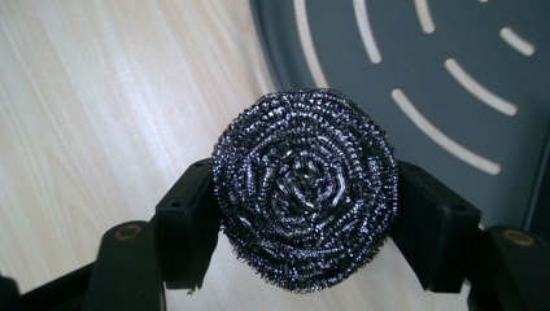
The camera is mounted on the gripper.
Input: Using the dark grey slotted corner tray @ 497,134 as the anchor, say whether the round steel-wool scourer is right or left of it in the image.
Output: left
Input: To reach where the round steel-wool scourer sits, must the dark grey slotted corner tray @ 497,134 move closer to the camera or farther from the camera?
Output: closer
Input: Is the round steel-wool scourer over 2 centimeters across? (Y/N)
Output: Y
